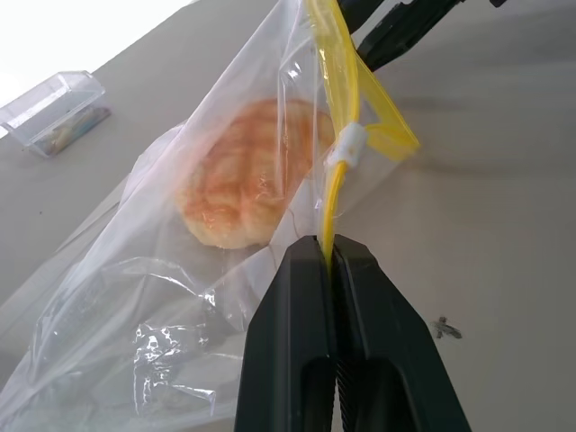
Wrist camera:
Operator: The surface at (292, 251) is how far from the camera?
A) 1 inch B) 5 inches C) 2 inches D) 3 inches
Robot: D
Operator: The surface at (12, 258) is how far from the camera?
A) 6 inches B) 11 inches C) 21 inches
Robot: B
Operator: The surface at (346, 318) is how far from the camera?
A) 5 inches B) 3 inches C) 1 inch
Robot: B
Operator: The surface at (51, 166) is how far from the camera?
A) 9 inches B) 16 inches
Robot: B
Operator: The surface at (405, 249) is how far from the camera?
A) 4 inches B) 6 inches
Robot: B
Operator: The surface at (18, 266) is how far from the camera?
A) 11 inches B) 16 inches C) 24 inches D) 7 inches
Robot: A
